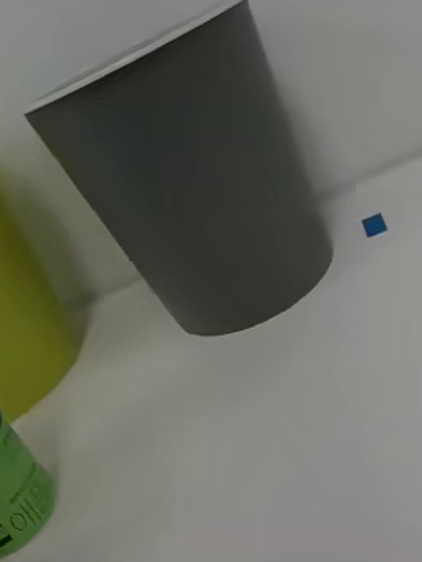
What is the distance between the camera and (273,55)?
0.574m

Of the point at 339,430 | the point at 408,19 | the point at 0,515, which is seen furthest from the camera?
the point at 408,19

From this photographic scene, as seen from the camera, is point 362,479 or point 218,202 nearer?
point 362,479

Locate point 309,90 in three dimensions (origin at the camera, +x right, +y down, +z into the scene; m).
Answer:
(0.097, -0.188, 0.590)

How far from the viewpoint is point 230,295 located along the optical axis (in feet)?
1.602

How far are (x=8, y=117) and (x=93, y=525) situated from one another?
0.394m

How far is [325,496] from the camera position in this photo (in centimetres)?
33.3

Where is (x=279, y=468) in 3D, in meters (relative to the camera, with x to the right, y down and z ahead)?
(0.039, 0.106, 0.364)

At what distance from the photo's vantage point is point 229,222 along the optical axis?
1.502ft

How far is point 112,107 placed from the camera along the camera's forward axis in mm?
402

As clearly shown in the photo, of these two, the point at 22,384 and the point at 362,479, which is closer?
the point at 362,479

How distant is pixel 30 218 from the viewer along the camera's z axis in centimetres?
66.0

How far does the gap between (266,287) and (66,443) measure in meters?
0.194

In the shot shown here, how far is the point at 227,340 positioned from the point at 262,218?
0.345 ft

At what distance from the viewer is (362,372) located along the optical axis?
1.299 feet

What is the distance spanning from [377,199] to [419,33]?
164 millimetres

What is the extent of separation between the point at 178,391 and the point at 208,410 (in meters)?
0.043

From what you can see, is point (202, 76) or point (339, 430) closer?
point (339, 430)

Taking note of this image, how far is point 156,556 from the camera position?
1.162ft

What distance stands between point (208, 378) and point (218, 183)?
14.5 centimetres

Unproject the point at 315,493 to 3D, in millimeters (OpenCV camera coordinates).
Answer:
(55, 111, 336)

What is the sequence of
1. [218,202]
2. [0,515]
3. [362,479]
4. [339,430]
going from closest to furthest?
[362,479] < [339,430] < [0,515] < [218,202]

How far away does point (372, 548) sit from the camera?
0.295 metres
